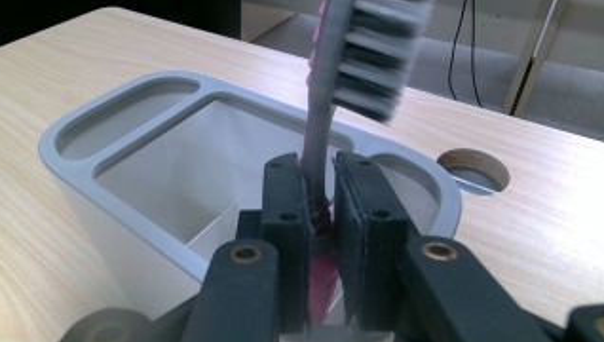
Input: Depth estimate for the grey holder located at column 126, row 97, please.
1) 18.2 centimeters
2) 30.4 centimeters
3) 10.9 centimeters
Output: 1
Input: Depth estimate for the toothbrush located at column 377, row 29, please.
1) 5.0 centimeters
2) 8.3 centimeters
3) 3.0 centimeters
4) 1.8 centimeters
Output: 2
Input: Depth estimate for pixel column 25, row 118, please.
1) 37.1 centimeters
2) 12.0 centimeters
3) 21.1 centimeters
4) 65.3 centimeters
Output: 1
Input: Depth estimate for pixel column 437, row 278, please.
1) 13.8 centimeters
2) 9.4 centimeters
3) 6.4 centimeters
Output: 3
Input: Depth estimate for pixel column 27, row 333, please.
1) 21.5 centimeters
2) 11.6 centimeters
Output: 1
